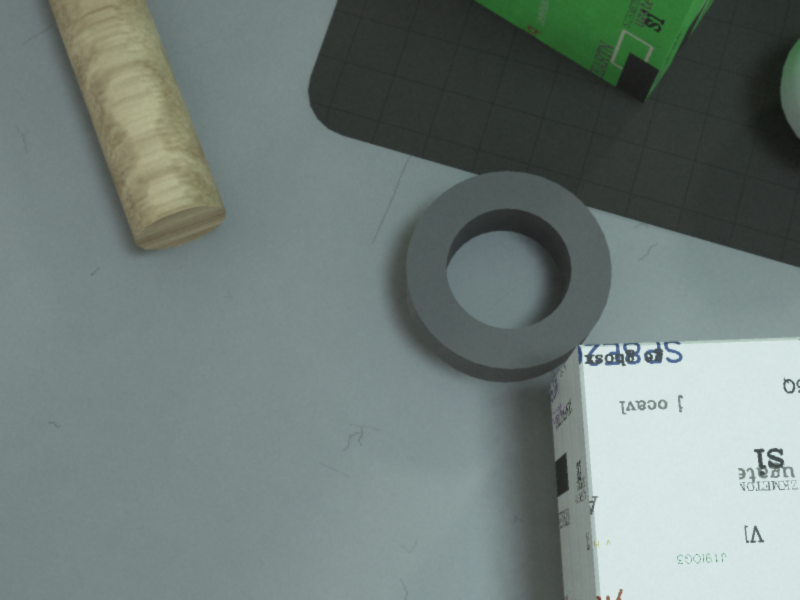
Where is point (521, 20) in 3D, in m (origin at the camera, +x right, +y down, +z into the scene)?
(0.034, -0.079, 0.330)

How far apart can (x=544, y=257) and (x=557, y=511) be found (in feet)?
0.225

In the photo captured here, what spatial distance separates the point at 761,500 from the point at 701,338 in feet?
0.234

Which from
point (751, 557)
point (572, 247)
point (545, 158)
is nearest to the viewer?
point (751, 557)

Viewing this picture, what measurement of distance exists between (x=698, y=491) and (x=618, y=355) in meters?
0.034

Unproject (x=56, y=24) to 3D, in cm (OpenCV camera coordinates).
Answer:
(-9.9, -8.0, 33.7)

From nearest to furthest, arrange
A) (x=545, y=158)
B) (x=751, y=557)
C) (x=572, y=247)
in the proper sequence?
(x=751, y=557)
(x=572, y=247)
(x=545, y=158)

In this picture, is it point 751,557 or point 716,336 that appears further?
point 716,336

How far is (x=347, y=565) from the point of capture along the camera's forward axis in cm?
30.0

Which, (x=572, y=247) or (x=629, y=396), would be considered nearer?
(x=629, y=396)

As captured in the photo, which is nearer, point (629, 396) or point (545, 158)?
point (629, 396)

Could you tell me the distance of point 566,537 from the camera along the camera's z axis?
0.946ft

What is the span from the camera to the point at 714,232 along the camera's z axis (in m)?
0.320

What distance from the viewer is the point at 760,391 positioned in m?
0.256

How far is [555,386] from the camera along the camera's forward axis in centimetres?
29.8

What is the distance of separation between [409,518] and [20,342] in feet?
0.375

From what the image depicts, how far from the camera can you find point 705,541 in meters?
0.248

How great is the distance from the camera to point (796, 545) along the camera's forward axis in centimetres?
24.8

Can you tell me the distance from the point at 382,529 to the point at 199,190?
0.099 meters

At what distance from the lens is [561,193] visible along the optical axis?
304mm

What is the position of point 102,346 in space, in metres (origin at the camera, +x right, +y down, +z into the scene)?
(-0.080, 0.012, 0.314)

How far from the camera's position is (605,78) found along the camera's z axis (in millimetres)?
330
